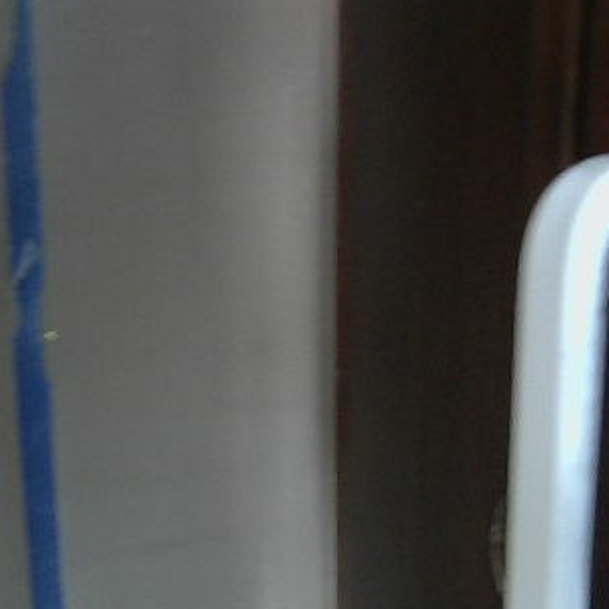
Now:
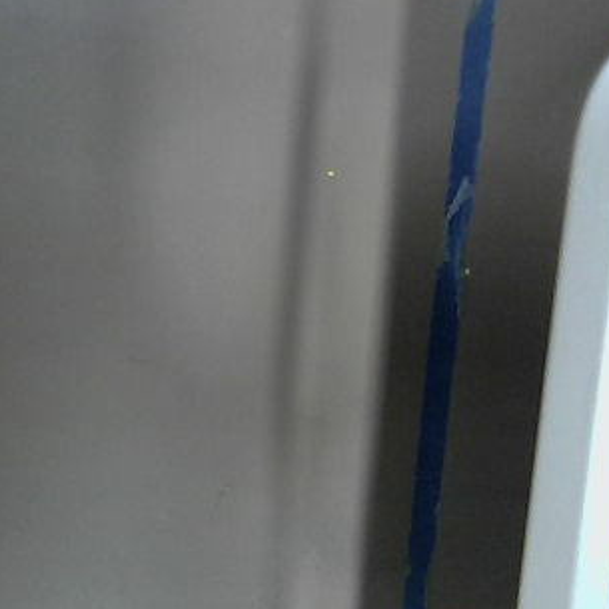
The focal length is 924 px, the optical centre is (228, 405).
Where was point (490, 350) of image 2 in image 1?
[94, 411]
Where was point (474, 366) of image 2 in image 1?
[77, 430]
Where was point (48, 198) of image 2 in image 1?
out of view
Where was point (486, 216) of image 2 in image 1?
[62, 276]
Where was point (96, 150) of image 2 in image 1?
out of view
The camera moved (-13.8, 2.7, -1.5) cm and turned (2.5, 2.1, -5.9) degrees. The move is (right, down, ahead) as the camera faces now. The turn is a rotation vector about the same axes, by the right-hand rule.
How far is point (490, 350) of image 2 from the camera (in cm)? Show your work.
In image 1: (94, 411)
Lens distortion: small
With the camera's turn undone = (94, 411) rotated by (-2.5, -2.1, 5.9) degrees = (57, 436)
Parallax in x = 57 − 490 = -433 px
Pixels from centre = 57 − 228 = -171 px
Depth = (focal length × move right − pixels from centre × move ahead) / parallax = (924 × (-13.8) − (-171) × (-1.5)) / (-433) = (-12751.2 − 256.5) / (-433) = -13007.7 / (-433) = 30.0 cm
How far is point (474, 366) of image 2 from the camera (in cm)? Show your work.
In image 1: (77, 430)
Lens distortion: small
With the camera's turn undone = (77, 430) rotated by (-2.5, -2.1, 5.9) degrees = (38, 453)
Parallax in x = 38 − 474 = -436 px
Pixels from centre = 38 − 228 = -190 px
Depth = (focal length × move right − pixels from centre × move ahead) / parallax = (924 × (-13.8) − (-190) × (-1.5)) / (-436) = (-12751.2 − 285) / (-436) = -13036.2 / (-436) = 29.9 cm
